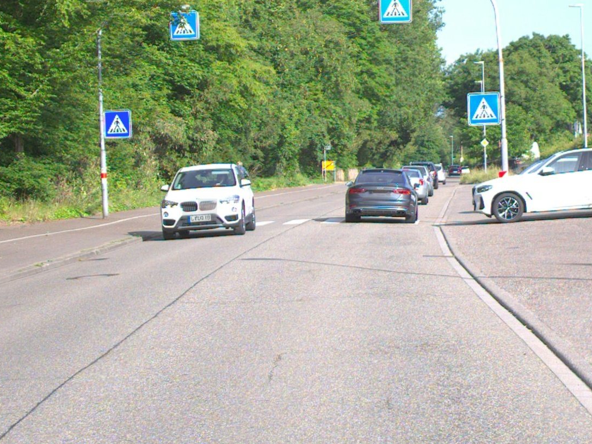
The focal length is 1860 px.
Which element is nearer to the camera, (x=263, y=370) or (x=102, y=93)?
(x=263, y=370)

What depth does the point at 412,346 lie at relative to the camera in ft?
47.7

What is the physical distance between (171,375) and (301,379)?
102 cm

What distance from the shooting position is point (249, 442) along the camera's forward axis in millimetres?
9827

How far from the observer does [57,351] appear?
594 inches

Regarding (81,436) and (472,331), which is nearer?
(81,436)

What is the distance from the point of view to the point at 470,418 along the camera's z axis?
1055cm

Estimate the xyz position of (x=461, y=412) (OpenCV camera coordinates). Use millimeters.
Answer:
(967, 1103, 10863)

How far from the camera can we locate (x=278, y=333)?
52.1ft

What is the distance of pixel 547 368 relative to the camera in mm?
12815

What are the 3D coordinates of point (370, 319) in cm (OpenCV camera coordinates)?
(69, 88, 1712)

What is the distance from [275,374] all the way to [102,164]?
51.5 metres

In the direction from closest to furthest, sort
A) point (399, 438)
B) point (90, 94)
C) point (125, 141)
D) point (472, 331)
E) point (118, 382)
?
point (399, 438), point (118, 382), point (472, 331), point (90, 94), point (125, 141)

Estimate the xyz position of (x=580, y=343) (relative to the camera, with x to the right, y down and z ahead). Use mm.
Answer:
(2174, 918, 14187)

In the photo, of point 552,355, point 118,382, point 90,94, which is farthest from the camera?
point 90,94

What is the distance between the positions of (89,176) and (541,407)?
50.3 metres

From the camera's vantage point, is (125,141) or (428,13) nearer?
(428,13)

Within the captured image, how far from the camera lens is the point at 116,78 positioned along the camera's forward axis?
62.7 meters

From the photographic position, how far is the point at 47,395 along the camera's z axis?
12.1 meters

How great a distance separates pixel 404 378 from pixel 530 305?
5755mm

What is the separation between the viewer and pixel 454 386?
39.3 ft

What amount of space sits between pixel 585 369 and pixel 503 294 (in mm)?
7560

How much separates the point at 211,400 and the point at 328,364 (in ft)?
6.62
